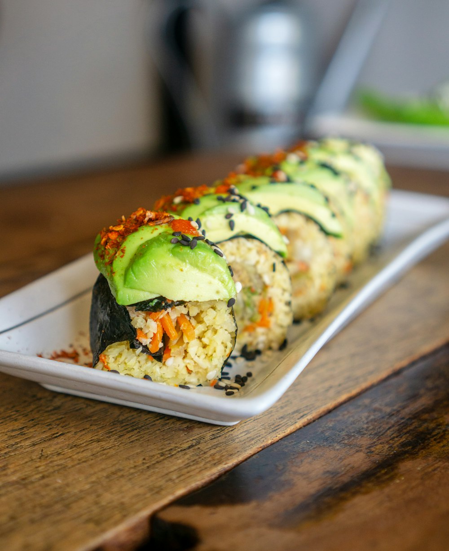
[INFO] the sushi roll at (x=161, y=301) breadth: 4.7 centimetres
[INFO] required jaw opening for the avocado slice at (x=163, y=268): 2.2 centimetres
[INFO] line length the avocado slice at (x=163, y=268) to the sushi roll at (x=161, y=301): 1.1 centimetres
[INFO] sensor-to-avocado slice at (x=163, y=268) distance: 27.4 centimetres
